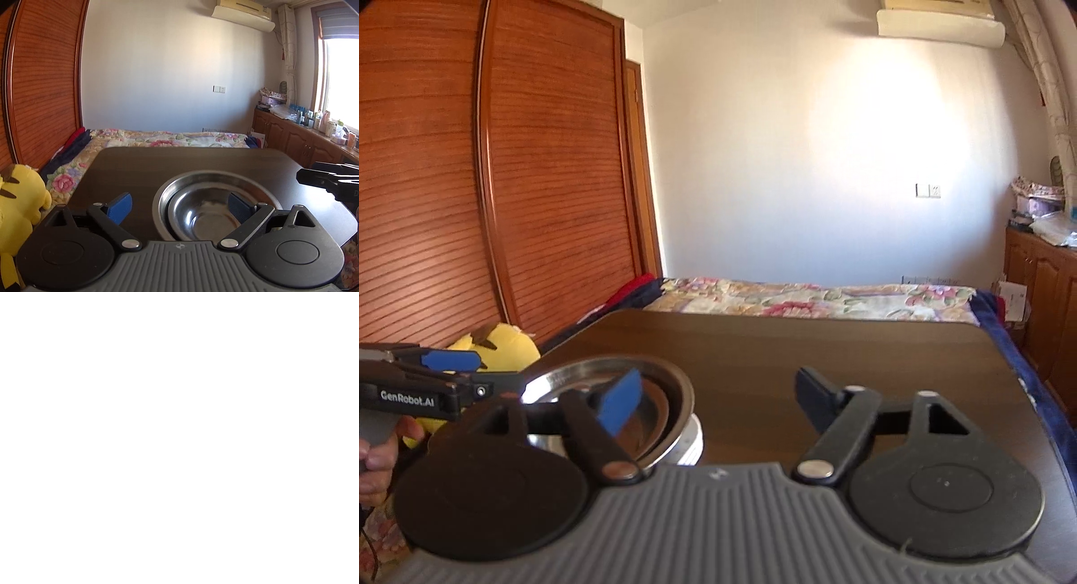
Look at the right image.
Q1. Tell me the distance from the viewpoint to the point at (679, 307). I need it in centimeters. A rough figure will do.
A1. approx. 131 centimeters

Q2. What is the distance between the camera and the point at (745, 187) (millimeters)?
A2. approx. 2163 millimeters

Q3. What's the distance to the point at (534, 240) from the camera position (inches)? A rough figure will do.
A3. approx. 38 inches

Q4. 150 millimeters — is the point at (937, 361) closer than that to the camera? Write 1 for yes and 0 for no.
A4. 0

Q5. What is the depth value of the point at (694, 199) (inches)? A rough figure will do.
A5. approx. 92 inches

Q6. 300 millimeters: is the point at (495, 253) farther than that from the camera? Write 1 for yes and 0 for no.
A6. 1

